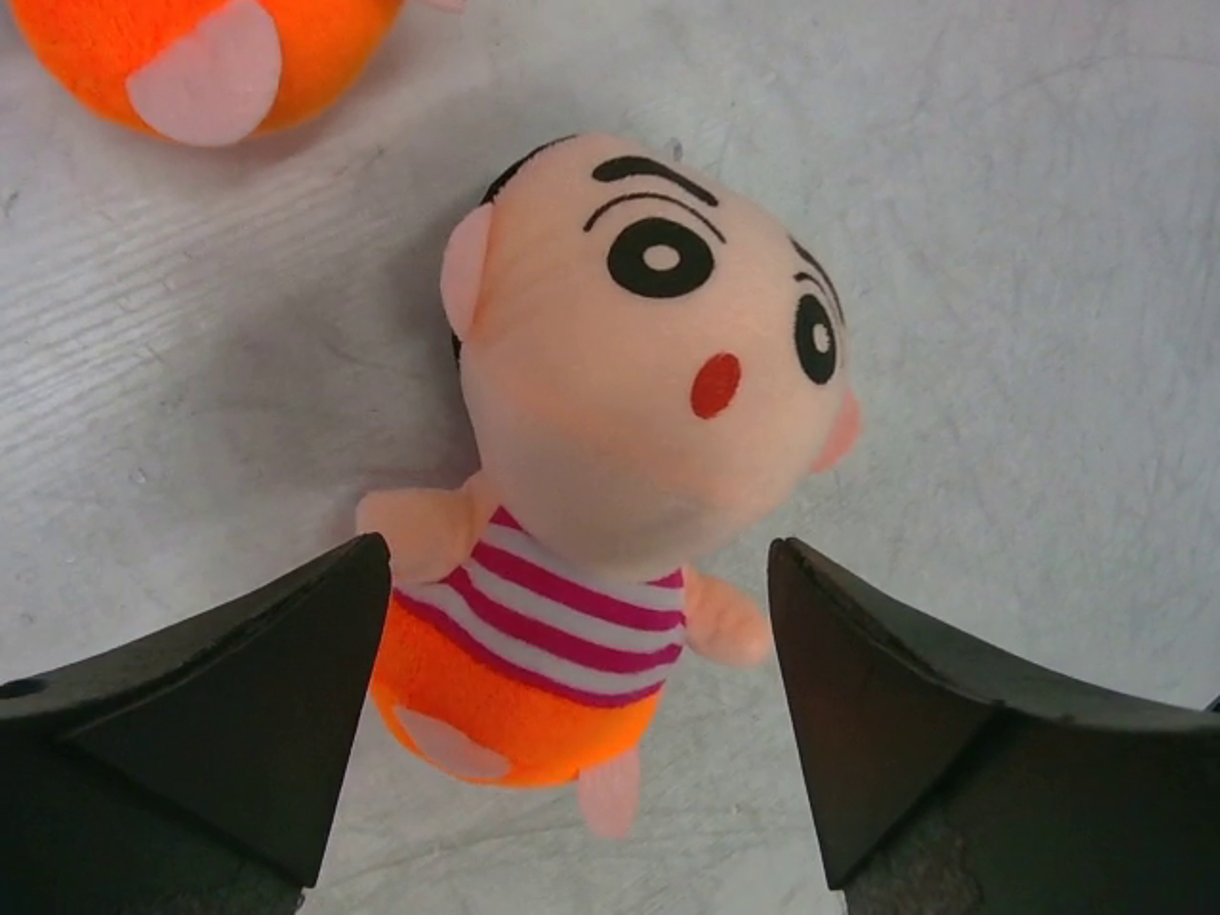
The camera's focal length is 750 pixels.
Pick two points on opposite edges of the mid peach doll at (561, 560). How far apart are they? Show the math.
Physical span ~ 15.4 cm
Edge pixels: (470, 781), (717, 184)
Span in the image = sqrt((717 - 470)**2 + (781 - 184)**2) = 646 px
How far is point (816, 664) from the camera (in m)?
0.11
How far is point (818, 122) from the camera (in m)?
0.27
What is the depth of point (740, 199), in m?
0.18
